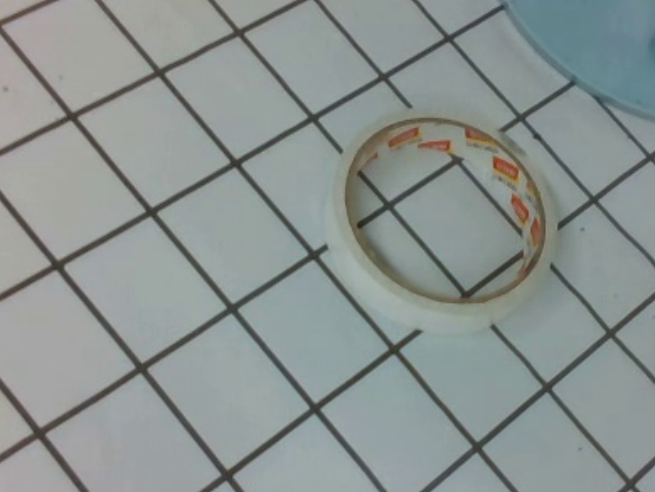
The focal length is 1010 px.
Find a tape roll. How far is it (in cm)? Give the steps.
Pixel: (413, 130)
Edge pixels: (331, 195), (553, 251)
Size in the image = sqrt((553 - 331)**2 + (251 - 195)**2) = 229 px
Actual size ~ 9.1 cm
Distance = focal length * actual size / size in the image = 1010 * 9.1 / 229 = 40.1 cm
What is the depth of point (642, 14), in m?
0.487
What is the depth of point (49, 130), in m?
0.385
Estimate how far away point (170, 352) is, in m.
0.364
